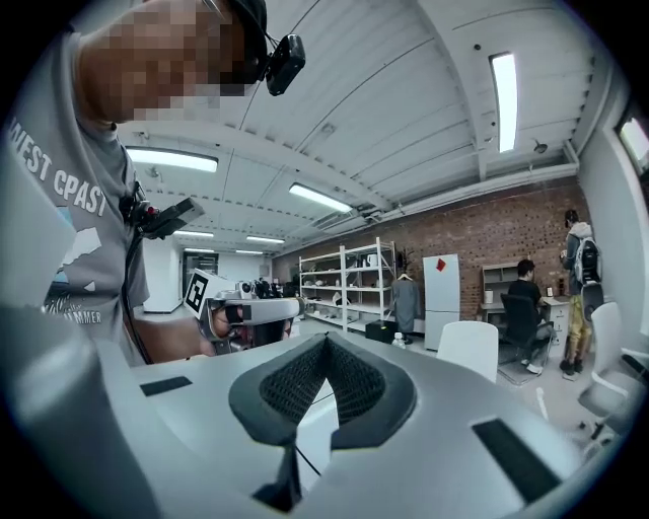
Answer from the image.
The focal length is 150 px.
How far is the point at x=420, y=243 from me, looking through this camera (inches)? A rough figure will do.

110 in

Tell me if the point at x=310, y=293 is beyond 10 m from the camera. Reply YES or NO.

NO

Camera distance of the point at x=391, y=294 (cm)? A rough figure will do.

269 cm

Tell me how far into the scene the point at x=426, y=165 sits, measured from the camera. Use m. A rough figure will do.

1.91 m

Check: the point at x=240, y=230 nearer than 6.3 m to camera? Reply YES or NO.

YES

